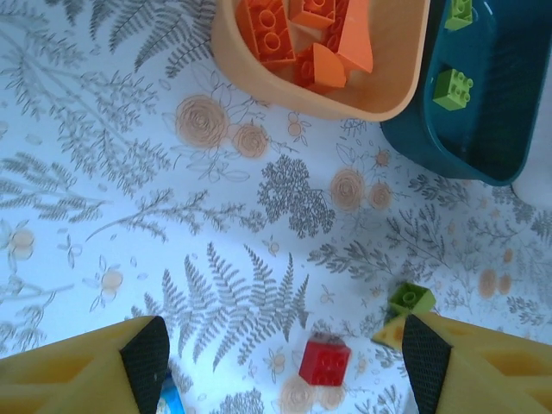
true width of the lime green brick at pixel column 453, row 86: 3.7 centimeters
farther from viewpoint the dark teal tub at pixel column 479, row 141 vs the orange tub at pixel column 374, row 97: the dark teal tub
